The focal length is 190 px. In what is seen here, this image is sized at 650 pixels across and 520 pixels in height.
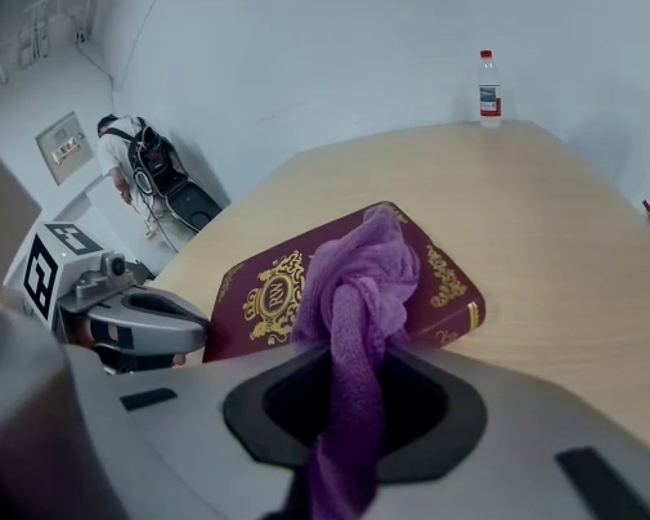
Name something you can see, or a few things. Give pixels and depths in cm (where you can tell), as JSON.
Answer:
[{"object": "bottle", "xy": [491, 89], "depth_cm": 29.4}, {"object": "purple cloth", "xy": [359, 274]}, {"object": "book", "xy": [449, 287], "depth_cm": 11.1}, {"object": "table", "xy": [572, 218]}]

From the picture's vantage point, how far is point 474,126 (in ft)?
1.387

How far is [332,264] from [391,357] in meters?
0.064

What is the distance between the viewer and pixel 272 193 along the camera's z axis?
564 mm

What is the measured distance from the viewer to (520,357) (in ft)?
0.304

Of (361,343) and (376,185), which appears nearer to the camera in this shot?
(361,343)

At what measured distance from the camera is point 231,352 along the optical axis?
0.153 m

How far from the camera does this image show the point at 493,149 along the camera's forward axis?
291 mm

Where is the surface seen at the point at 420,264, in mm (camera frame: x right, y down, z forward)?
(72, 4, 136)

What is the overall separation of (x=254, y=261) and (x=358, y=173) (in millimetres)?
337

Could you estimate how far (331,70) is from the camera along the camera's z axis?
553mm

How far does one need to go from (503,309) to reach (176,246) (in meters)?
2.071

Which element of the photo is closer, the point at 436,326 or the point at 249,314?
the point at 436,326

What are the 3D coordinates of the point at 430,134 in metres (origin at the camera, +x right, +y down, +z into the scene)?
(0.321, -0.396, 0.475)

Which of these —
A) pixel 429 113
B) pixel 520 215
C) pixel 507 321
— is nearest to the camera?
pixel 507 321

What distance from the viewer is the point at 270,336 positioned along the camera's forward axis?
14.7cm

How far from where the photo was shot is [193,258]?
459 mm

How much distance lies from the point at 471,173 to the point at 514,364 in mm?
321
